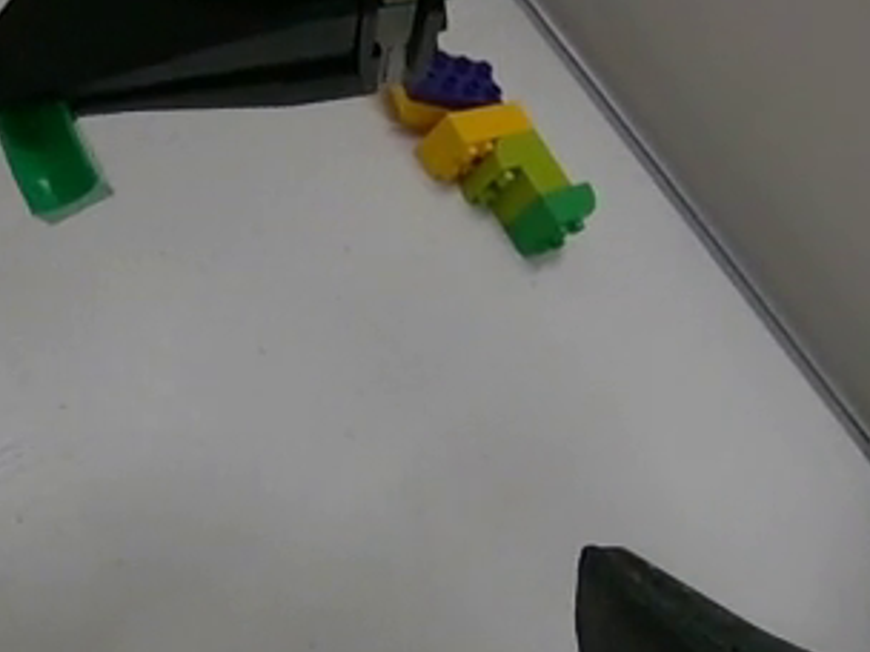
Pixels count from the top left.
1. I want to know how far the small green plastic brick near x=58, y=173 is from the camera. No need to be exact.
Approx. 23 centimeters
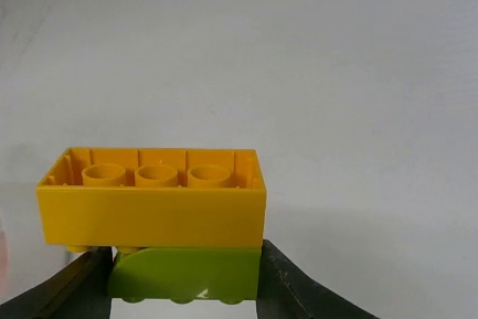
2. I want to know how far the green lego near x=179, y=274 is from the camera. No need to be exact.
Approx. 13 centimeters
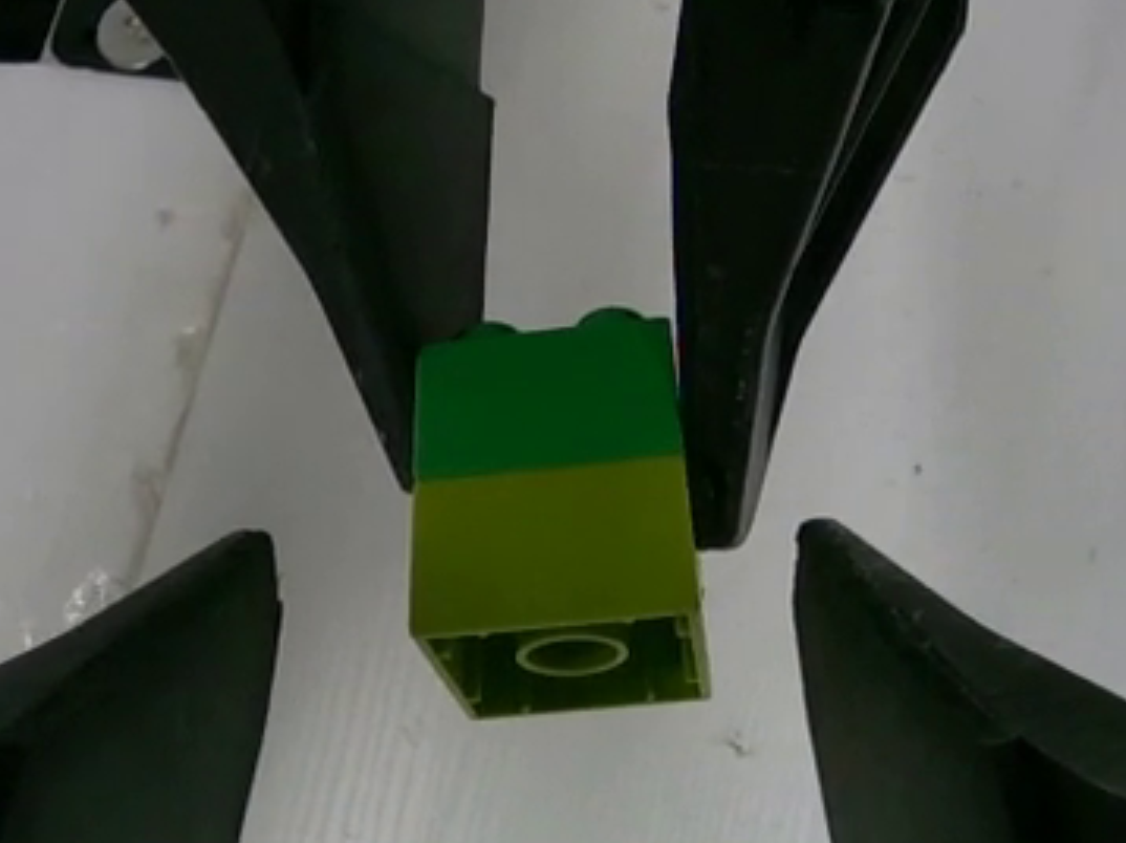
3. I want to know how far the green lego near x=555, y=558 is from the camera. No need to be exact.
Approx. 14 centimeters
